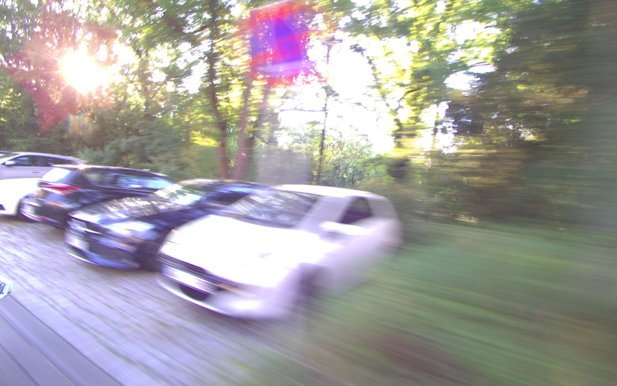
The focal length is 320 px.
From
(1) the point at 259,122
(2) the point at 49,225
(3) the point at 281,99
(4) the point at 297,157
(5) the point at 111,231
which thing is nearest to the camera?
(3) the point at 281,99

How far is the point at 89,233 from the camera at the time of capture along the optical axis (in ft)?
14.5

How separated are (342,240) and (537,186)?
2.89 metres

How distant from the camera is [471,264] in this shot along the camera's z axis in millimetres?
3011

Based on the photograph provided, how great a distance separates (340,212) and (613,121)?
8.97 feet

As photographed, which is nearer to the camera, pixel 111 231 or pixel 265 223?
pixel 265 223

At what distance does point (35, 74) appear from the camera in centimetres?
1644

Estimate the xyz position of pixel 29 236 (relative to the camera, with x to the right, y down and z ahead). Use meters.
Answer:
(-5.55, 0.67, 6.27)

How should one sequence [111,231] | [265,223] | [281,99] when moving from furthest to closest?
[111,231]
[265,223]
[281,99]

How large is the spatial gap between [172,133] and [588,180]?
60.0ft

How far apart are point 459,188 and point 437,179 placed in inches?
34.0

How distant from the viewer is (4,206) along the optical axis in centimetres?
705

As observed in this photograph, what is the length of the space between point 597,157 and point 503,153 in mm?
4228

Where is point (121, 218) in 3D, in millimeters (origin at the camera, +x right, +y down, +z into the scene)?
(-2676, 225, 4500)

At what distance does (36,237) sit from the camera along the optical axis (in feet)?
20.8

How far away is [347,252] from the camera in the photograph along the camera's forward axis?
4.18 meters

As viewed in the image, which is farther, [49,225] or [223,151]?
[223,151]

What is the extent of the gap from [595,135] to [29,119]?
28.5m

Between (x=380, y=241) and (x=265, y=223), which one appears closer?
(x=265, y=223)

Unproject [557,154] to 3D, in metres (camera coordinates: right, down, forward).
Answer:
(3.72, -0.68, 4.78)

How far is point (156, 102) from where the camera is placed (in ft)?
45.8

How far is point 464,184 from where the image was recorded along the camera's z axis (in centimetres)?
643

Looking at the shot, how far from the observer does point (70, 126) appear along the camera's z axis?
1940 cm
